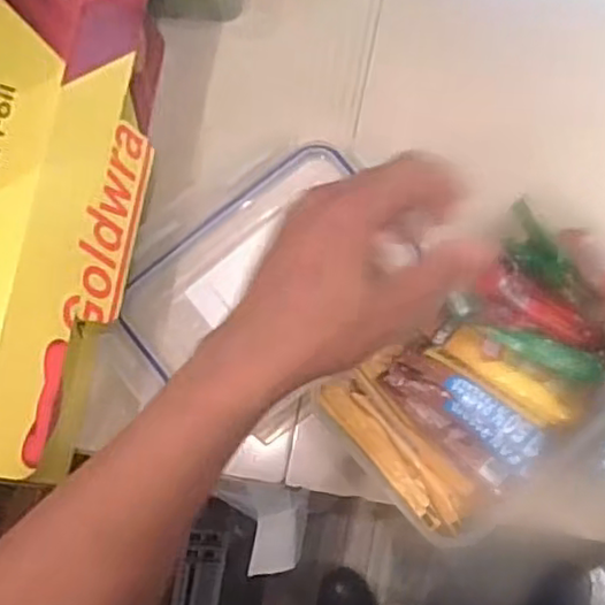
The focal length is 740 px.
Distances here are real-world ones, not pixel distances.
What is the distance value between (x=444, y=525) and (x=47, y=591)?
8.35 inches

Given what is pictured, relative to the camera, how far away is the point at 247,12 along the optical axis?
63.3cm

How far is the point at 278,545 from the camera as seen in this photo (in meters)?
0.779

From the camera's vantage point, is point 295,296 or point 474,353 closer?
point 295,296

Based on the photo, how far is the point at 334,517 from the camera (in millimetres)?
1232

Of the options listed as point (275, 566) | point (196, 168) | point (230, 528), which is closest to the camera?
point (196, 168)

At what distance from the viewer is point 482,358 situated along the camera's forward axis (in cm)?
45.0

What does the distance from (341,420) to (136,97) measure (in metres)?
0.302

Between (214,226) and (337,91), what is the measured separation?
0.142m

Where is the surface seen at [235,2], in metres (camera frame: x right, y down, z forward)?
(-0.046, -0.225, 0.630)

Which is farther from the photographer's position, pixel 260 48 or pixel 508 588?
pixel 508 588

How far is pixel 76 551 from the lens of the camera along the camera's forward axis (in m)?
0.320

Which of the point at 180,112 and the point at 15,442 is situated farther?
the point at 180,112

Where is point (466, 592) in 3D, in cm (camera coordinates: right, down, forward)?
(28.1, 50.1, 119.3)

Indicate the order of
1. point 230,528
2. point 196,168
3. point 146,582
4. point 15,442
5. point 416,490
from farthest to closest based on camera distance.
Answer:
1. point 230,528
2. point 196,168
3. point 15,442
4. point 416,490
5. point 146,582

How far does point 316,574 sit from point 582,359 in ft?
2.959

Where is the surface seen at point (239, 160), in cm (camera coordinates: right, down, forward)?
(-4.3, -10.3, 60.1)

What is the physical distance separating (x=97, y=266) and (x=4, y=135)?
0.303 ft

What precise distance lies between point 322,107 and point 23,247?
0.247 meters

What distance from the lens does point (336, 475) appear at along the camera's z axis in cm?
52.3

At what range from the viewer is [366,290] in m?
0.336

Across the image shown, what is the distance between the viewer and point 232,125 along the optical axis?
1.997 feet

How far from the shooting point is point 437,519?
0.408 metres
